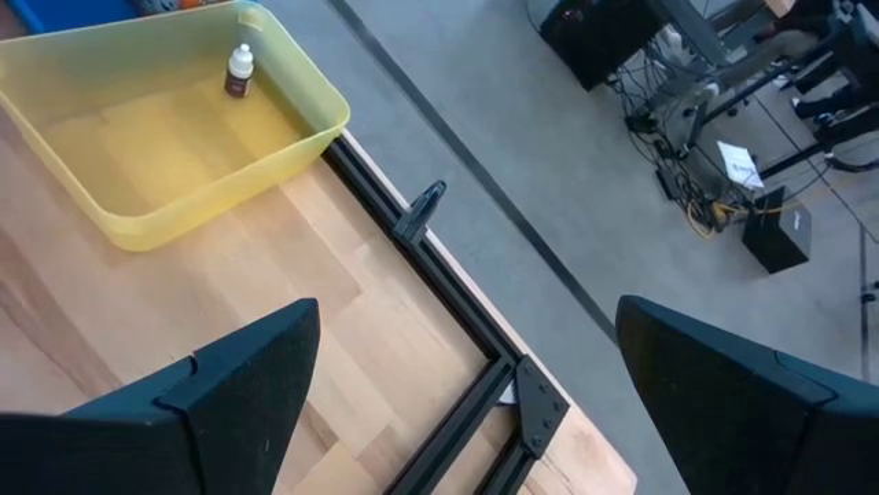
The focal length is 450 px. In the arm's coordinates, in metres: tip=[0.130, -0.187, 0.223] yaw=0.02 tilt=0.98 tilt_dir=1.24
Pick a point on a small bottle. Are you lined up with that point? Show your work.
Small bottle: pixel (239, 73)
Going straight down, the gripper lands at: (288, 434)
Offset right in the image: about -0.088 m
Offset up in the image: about 0.255 m
Image right, in the arm's axes = (cos(yaw), sin(yaw)) = (cos(0.02), sin(0.02)) = (1.000, 0.020)
Image up, in the arm's axes = (-sin(yaw), cos(yaw)) = (-0.020, 1.000)
Move = offset right * image right + offset up * image up = -0.088 * (1.000, 0.020) + 0.255 * (-0.020, 1.000) = (-0.093, 0.253) m
New position = tip + move = (0.130, -0.187) + (-0.093, 0.253) = (0.037, 0.066) m
Length of the move = sqrt((-0.093)^2 + 0.253^2) = 0.270 m
Lined up (within 0.02 m)? 0.270 >= 0.02, so no
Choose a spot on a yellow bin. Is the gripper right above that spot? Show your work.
Yellow bin: pixel (160, 150)
Going straight down, the gripper lands at: (288, 434)
Offset right in the image: about -0.124 m
Offset up in the image: about 0.185 m
Image right, in the arm's axes = (cos(yaw), sin(yaw)) = (cos(0.02), sin(0.02)) = (1.000, 0.020)
Image up, in the arm's axes = (-sin(yaw), cos(yaw)) = (-0.020, 1.000)
Move = offset right * image right + offset up * image up = -0.124 * (1.000, 0.020) + 0.185 * (-0.020, 1.000) = (-0.128, 0.183) m
New position = tip + move = (0.130, -0.187) + (-0.128, 0.183) = (0.002, -0.004) m
Length of the move = sqrt((-0.128)^2 + 0.183^2) = 0.223 m
Lined up (within 0.02 m)? 0.223 >= 0.02, so no
